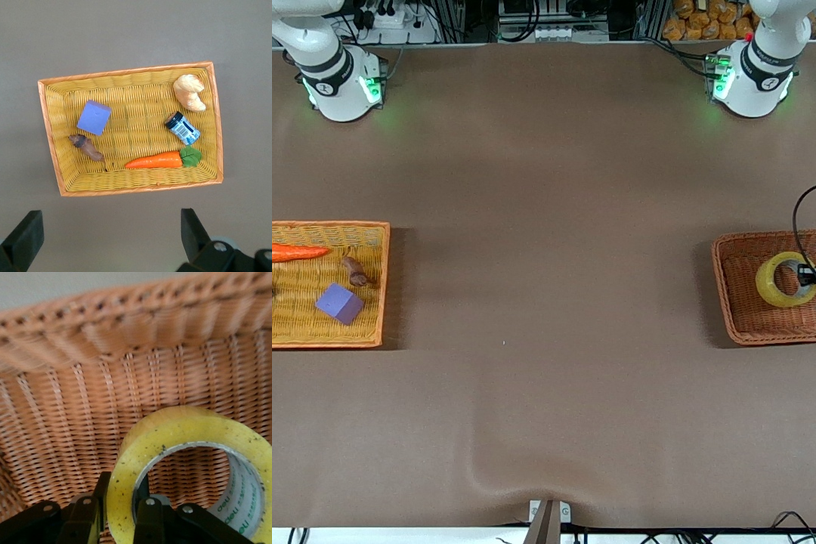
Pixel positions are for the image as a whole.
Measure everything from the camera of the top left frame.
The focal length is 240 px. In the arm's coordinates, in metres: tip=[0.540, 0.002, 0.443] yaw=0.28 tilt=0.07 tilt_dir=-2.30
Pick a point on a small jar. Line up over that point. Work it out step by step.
Small jar: at (183, 128)
Going straight down, the gripper lands at: (132, 124)
Gap right in the image ≈ 0.119 m
Gap up in the image ≈ -0.004 m
Image right, in the arm's axes = (cos(yaw), sin(yaw)) = (cos(0.28), sin(0.28)) = (0.961, 0.276)
Image up, in the arm's axes = (-sin(yaw), cos(yaw)) = (-0.276, 0.961)
Move = gap right · image right + gap up · image up = 0.119 · (0.961, 0.276) + (-0.004) · (-0.276, 0.961) = (0.115, 0.029) m
New position = tip + move = (0.540, 0.002) + (0.115, 0.029) = (0.655, 0.031) m
Distance to move = √(0.115² + 0.029²) = 0.119 m
Lined up before moving (within 0.02 m)? 0.119 ≥ 0.02, so no
